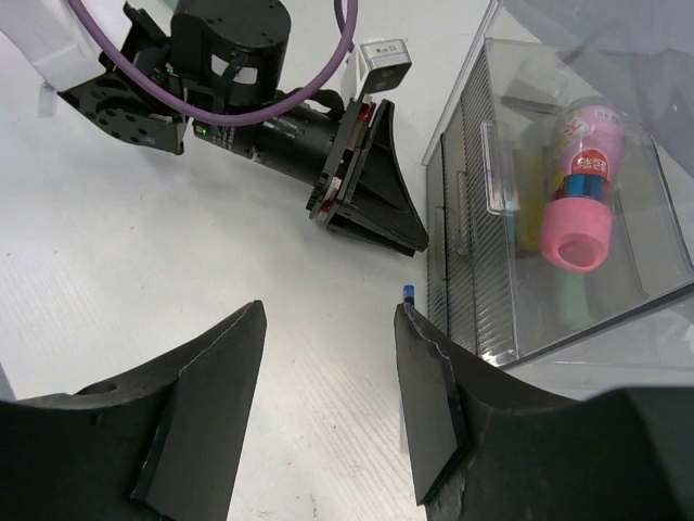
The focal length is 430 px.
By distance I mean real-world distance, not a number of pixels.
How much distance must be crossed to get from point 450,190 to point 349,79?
5.18 inches

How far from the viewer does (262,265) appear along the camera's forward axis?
388mm

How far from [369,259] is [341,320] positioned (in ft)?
0.22

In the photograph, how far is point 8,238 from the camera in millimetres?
371

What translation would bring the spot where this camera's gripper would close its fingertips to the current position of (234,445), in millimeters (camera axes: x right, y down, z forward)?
(-24, 31, -36)

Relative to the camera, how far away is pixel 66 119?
428mm

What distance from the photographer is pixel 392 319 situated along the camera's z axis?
380 mm

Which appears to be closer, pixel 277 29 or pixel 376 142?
pixel 277 29

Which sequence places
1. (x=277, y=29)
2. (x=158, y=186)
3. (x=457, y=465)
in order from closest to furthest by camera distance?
1. (x=457, y=465)
2. (x=277, y=29)
3. (x=158, y=186)

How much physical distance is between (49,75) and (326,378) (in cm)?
29.3

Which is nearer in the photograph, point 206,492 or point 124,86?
point 206,492

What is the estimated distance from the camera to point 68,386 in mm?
327

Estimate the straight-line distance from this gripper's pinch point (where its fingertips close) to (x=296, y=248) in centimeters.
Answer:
25.5

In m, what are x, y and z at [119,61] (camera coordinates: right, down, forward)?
(-0.146, -0.132, 0.270)

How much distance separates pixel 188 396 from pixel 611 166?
12.11 inches

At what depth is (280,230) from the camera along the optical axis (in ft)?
1.32

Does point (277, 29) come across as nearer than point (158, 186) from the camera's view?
Yes

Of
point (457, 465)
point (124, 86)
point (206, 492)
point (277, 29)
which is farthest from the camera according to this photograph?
point (124, 86)

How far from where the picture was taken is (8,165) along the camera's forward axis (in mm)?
400

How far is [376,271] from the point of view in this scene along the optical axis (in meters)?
0.40

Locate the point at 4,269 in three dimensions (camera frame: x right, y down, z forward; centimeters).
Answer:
(-29.3, 0.2, 35.9)

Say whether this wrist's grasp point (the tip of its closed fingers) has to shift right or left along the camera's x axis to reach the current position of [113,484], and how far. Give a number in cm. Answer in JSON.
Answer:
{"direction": "left", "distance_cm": 2.7}

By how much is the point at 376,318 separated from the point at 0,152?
394 mm

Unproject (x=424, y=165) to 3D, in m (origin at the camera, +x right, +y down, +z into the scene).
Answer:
(0.083, -0.109, 0.456)

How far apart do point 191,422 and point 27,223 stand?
399 millimetres

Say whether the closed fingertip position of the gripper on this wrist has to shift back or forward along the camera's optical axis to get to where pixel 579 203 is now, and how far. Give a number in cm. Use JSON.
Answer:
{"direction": "forward", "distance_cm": 11.7}

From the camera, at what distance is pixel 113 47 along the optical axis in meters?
0.27
